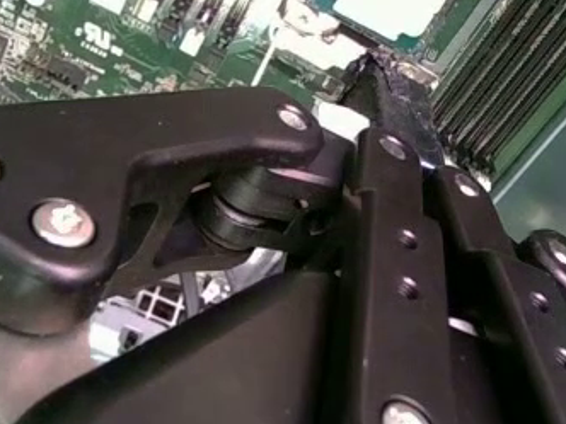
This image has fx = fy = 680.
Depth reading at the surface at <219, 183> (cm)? 11.2 centimeters.
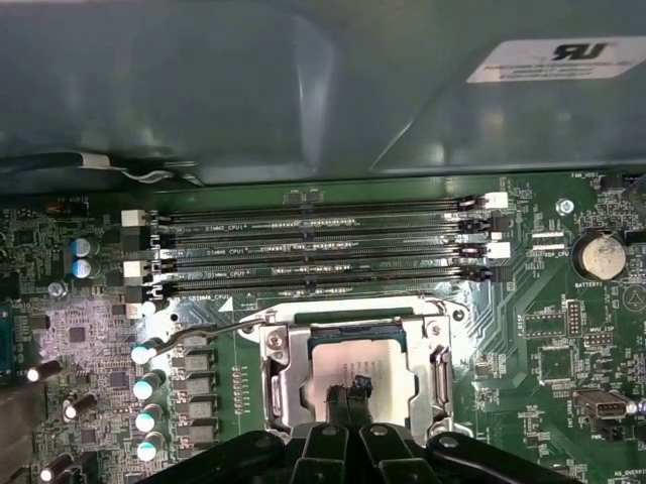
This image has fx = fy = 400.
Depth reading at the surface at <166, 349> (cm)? 17.6 centimeters.
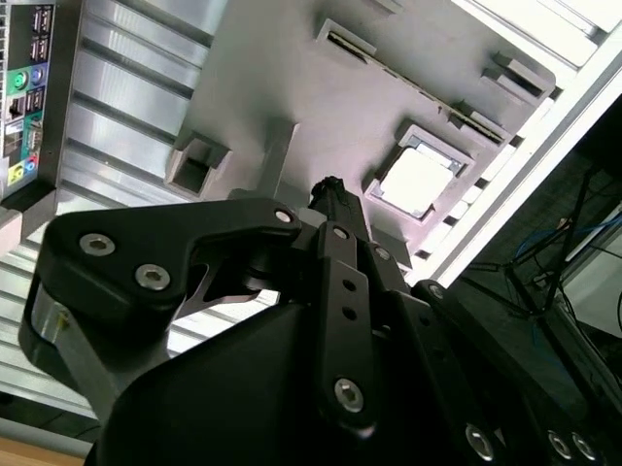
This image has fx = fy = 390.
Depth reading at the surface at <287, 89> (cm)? 27.0 centimeters.
